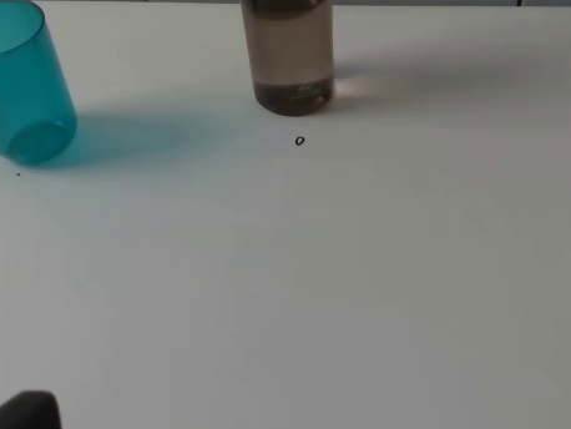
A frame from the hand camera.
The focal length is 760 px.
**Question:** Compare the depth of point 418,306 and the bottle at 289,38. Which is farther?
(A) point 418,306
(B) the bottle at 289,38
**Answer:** (B)

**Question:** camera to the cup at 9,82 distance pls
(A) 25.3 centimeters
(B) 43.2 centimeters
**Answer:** (B)

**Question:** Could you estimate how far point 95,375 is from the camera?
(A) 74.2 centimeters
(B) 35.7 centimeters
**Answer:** (B)

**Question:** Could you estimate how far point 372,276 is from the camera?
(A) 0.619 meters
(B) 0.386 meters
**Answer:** (B)

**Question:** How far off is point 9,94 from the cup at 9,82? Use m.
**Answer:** 0.008 meters

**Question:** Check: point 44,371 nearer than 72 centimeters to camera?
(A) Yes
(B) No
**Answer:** (A)

